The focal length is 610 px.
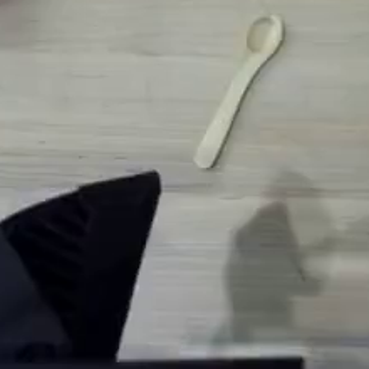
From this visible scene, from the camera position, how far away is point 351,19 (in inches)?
15.14

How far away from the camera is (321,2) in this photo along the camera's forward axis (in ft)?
1.28

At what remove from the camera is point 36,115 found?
0.42m

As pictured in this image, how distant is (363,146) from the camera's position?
1.225 ft

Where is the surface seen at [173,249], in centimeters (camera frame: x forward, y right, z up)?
(39.2, -0.5, -4.0)

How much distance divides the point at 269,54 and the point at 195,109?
0.06 metres

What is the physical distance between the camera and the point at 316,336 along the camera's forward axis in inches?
14.43

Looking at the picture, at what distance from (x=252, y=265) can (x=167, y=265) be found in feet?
0.17

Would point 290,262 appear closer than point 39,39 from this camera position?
Yes

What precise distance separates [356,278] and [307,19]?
170 millimetres

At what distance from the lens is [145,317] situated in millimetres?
390

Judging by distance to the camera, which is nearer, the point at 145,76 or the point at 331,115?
the point at 331,115

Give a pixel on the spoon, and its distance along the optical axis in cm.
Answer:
(238, 91), 39.0 cm

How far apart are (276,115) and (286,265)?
9.5 cm

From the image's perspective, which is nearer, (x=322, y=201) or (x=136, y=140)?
(x=322, y=201)

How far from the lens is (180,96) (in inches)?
15.86

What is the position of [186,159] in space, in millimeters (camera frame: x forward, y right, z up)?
(397, 2, 16)

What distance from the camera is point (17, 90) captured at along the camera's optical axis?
427mm
